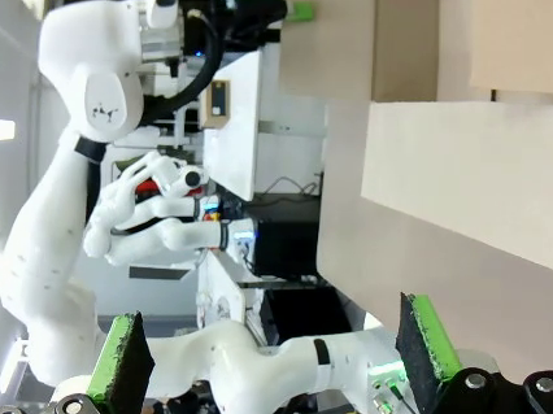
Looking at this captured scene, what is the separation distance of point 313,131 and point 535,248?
2.93m

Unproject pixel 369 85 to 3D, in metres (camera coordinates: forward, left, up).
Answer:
(0.573, -0.118, 0.153)

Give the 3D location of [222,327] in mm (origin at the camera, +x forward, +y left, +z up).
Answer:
(851, 99, -224)

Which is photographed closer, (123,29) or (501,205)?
(501,205)

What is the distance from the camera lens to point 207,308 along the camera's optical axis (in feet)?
7.86

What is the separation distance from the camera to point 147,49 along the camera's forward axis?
527 mm

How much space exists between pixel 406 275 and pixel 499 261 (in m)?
0.20

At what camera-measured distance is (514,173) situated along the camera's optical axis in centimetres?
34.5

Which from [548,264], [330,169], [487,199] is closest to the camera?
[548,264]

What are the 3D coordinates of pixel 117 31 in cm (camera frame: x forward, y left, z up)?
(50.5, 18.5, 20.6)

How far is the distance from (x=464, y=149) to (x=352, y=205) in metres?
0.45

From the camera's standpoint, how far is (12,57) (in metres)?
4.20

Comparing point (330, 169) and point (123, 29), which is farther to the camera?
point (330, 169)

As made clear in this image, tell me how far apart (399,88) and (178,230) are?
1418mm

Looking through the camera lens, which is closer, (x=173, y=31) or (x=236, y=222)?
(x=173, y=31)

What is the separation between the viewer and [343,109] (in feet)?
2.94

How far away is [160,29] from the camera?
1.691ft

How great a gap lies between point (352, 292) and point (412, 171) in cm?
40.8

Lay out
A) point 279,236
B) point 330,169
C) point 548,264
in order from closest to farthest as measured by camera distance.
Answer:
point 548,264, point 330,169, point 279,236

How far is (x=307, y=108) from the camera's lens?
327.5 cm

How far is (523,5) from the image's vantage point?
0.30m

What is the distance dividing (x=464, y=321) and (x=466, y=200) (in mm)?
217

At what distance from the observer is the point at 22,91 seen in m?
4.73
